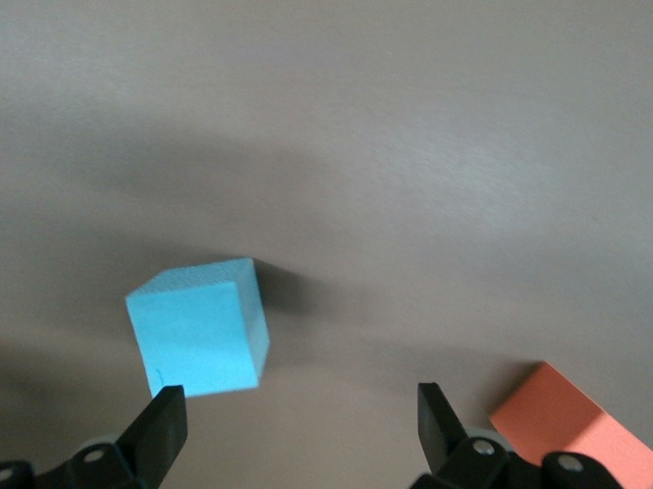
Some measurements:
From the camera's point of view, is the spot at (574, 174) or the sky-blue cube @ (199, 326) farther away? Answer: the spot at (574, 174)
The spot at (344, 293) is how far from the camera? No need to be exact. Answer: ~27 centimetres
The sky-blue cube @ (199, 326) and the spot at (589, 103): distance? No need to be exact. Answer: ~27 centimetres
How far is the spot at (271, 440) from where the picture was taken? No need to be exact. Answer: ~29 centimetres
Say the depth of the spot at (589, 103). No need to be exact. Answer: ~24 centimetres
How far is the spot at (344, 293) located from the spot at (297, 221)? No need to be exact. Answer: ~6 centimetres
Measure how far the spot at (574, 174) and the spot at (482, 113) are from each other. No need to be exact. Answer: ~7 centimetres
How far is the spot at (271, 440) located from the spot at (555, 57)? No need to be exact. Answer: ~32 centimetres
